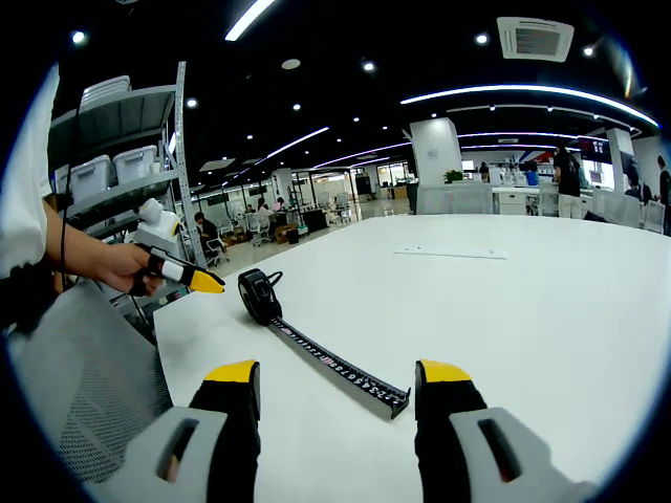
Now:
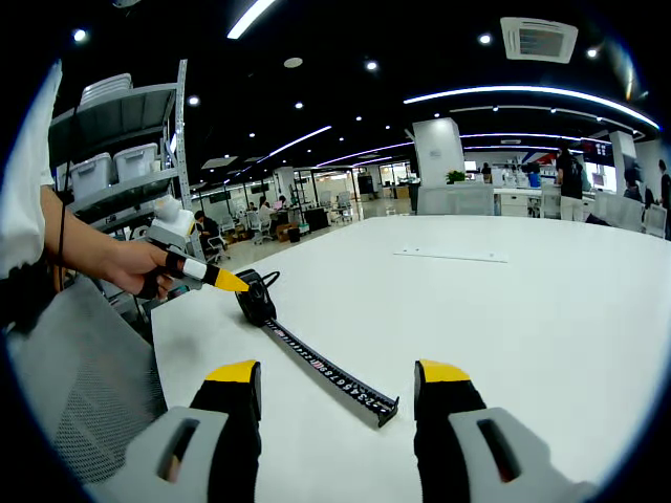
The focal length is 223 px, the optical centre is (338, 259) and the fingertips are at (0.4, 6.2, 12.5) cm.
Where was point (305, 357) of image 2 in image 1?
[314, 354]
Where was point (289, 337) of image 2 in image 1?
[297, 335]
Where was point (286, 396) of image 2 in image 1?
[292, 393]
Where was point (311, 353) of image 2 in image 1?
[320, 350]
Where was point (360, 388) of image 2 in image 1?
[371, 381]
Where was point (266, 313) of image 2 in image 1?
[272, 312]
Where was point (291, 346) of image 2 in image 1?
[300, 343]
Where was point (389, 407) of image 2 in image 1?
[401, 398]
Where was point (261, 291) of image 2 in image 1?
[267, 290]
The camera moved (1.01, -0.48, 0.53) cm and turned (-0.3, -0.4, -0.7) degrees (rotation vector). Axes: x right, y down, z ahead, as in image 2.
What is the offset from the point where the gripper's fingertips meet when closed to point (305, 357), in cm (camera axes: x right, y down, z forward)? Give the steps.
Same point in image 1: (314, 354)
Lens distortion: small
Corrected for the turn = (314, 354) rotated by (0.3, 0.4, 0.7) degrees = (314, 352)
Shift in x = 314 - 305 = 9 px, too small to triangulate
Estimated depth ~ 23.8 cm
Right of the camera ~ -3.8 cm
Down from the camera ~ 11.4 cm
From the fingertips = (right, down, depth) - fingertips = (-3.8, 11.4, 23.8) - (0.4, 6.2, 12.5) = (-4.2, 5.2, 11.3) cm
Between the fingers? no
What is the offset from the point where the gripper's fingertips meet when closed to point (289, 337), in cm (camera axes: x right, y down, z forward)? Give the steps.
Same point in image 1: (297, 335)
Lens distortion: small
Corrected for the turn = (297, 335) rotated by (0.3, 0.4, 0.7) degrees = (298, 333)
Shift in x = 298 - 289 = 9 px, too small to triangulate
Estimated depth ~ 28.5 cm
Right of the camera ~ -6.6 cm
Down from the camera ~ 10.7 cm
From the fingertips = (right, down, depth) - fingertips = (-6.6, 10.7, 28.5) - (0.4, 6.2, 12.5) = (-7.0, 4.5, 16.0) cm
Between the fingers? no
